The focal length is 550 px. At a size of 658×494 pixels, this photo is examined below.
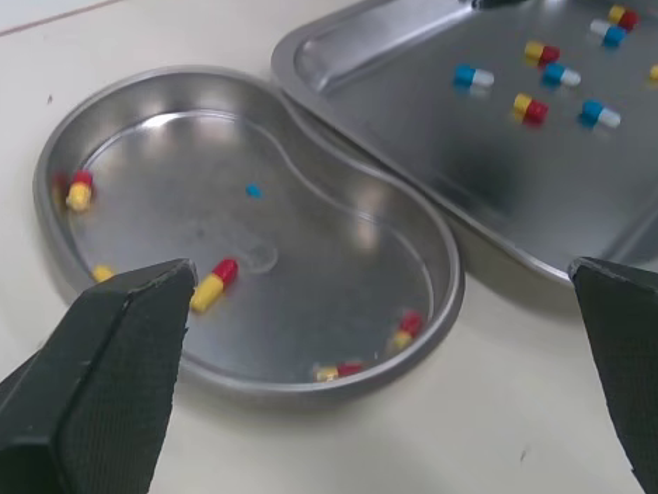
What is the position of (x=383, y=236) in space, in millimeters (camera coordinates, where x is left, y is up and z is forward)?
(-22, 4, 223)

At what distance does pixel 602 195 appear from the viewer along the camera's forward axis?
250 millimetres

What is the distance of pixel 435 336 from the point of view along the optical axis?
17.2 cm

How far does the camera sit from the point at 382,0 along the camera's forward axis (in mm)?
315

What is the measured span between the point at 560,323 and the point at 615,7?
0.912 feet

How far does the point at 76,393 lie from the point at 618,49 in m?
0.38

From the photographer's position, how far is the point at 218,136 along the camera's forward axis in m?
0.26

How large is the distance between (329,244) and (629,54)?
25.3 centimetres

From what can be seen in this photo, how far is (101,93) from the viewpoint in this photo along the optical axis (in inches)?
9.51

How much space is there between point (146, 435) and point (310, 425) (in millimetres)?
96

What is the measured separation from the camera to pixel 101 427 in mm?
66

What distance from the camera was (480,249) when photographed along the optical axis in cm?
22.2

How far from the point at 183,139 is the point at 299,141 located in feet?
0.18

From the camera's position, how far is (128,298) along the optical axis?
0.08 m

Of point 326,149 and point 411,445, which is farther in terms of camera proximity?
point 326,149

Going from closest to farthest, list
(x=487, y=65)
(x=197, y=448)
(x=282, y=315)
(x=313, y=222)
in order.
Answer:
1. (x=197, y=448)
2. (x=282, y=315)
3. (x=313, y=222)
4. (x=487, y=65)

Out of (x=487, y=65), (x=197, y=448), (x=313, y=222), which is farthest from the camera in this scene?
(x=487, y=65)

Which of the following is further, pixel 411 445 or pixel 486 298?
pixel 486 298

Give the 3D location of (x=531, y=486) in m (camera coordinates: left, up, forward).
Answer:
(-0.059, -0.070, 0.162)

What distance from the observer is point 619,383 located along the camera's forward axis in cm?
8.5

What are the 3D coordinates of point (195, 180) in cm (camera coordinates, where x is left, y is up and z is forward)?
(5.8, 2.9, 24.0)

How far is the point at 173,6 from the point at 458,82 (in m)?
0.18

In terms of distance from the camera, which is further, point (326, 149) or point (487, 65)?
point (487, 65)
